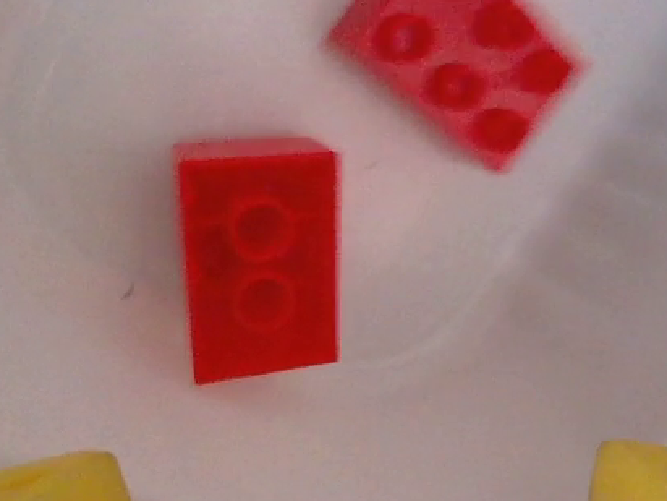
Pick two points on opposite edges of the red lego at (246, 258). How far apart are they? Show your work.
Physical size: about 3.2 cm
Opposite edges: (185, 264), (337, 250)
Apparent size = sqrt((337 - 185)^2 + (264 - 250)^2) = 153 px
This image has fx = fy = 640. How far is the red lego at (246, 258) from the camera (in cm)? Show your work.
Depth = focal length * physical size / apparent size = 640 * 3.2 / 153 = 13.4 cm
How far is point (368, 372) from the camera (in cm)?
17.9
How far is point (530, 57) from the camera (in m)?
0.14
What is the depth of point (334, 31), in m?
0.15
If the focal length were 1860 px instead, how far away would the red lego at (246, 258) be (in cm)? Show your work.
Depth = focal length * physical size / apparent size = 1860 * 3.2 / 153 = 38.9 cm
